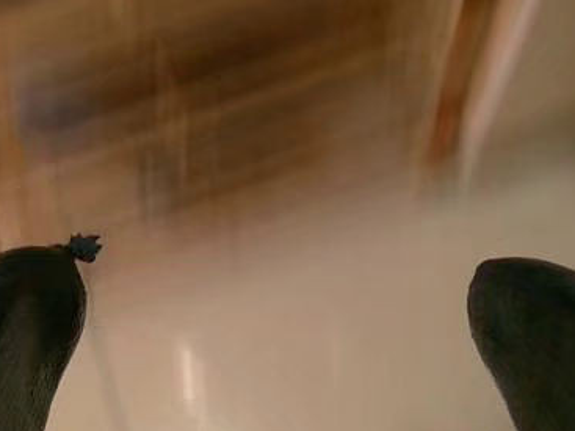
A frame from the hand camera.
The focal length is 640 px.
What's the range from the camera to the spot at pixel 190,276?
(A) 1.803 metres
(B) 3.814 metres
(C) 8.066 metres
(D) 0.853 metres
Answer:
(D) 0.853 metres
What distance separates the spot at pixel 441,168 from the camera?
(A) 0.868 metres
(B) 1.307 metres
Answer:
(A) 0.868 metres
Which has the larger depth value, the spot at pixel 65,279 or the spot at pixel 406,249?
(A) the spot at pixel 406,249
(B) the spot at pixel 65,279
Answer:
(A) the spot at pixel 406,249
